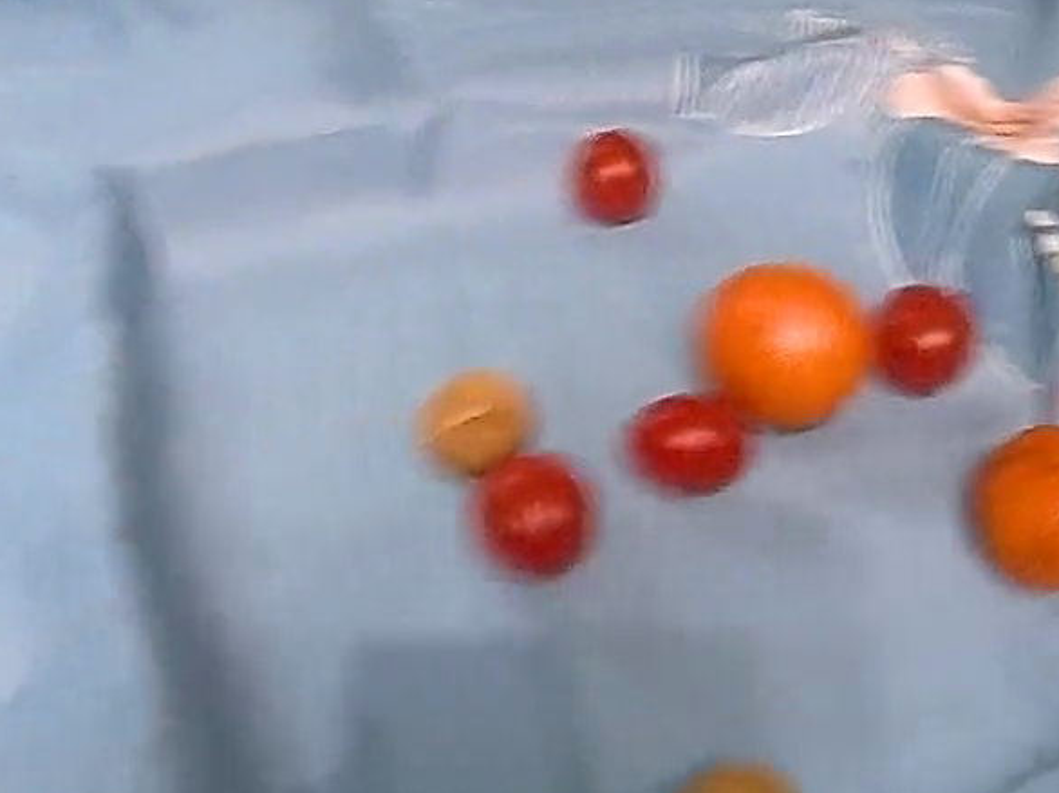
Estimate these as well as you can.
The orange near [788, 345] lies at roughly 26.8 centimetres from the camera.
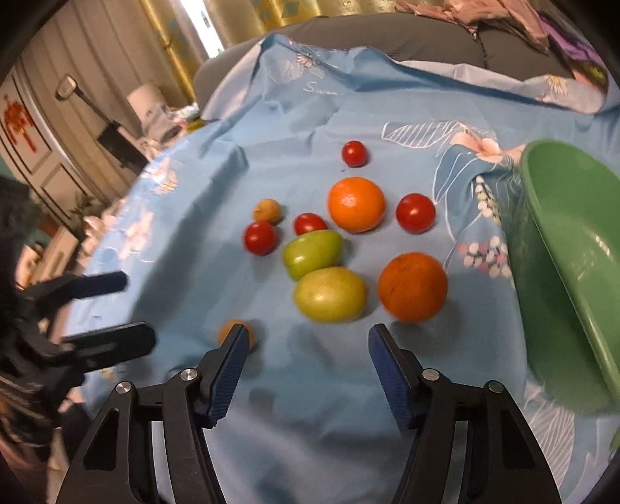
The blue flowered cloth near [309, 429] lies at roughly 9.2 centimetres from the camera.
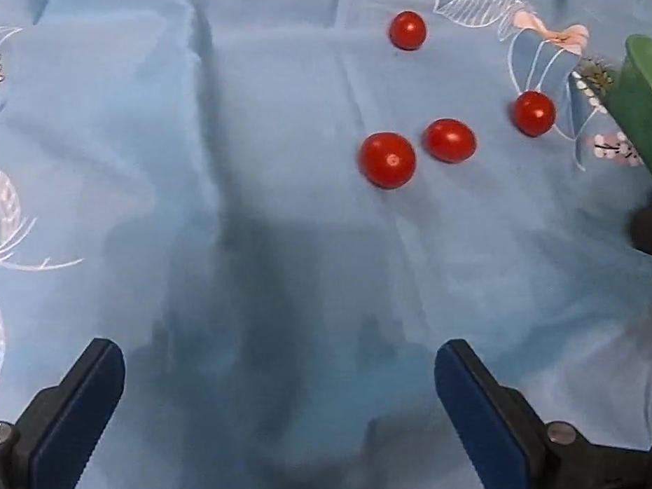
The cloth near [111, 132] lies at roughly 21.3 centimetres from the camera.
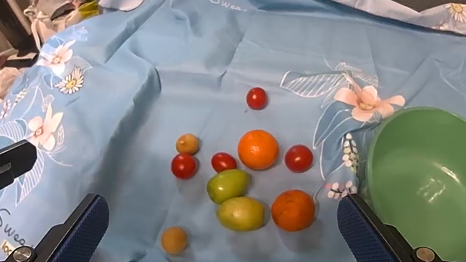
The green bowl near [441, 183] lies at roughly 25.8 centimetres from the camera.
